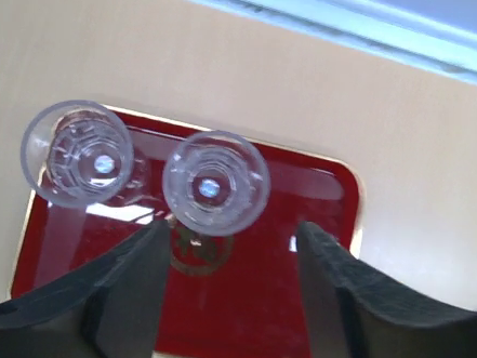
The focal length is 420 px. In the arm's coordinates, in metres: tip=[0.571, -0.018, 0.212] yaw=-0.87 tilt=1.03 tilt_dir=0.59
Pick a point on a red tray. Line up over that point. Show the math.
Red tray: pixel (232, 312)
Where the gripper would land: (201, 236)
Gap right in the picture: about 0.024 m
Gap up in the picture: about -0.058 m
Picture right, in the arm's axes = (cos(yaw), sin(yaw)) = (cos(-0.87), sin(-0.87)) = (0.645, -0.764)
Picture up, in the arm's axes = (-sin(yaw), cos(yaw)) = (0.764, 0.645)
Move = gap right * picture right + gap up * picture up = 0.024 * (0.645, -0.764) + (-0.058) * (0.764, 0.645) = (-0.029, -0.056) m
Goal = tip + move = (0.571, -0.018) + (-0.029, -0.056) = (0.542, -0.074) m
Distance to move = sqrt((-0.029)^2 + (-0.056)^2) = 0.063 m
Lined up before the move (within 0.02 m)? 0.063 >= 0.02, so no
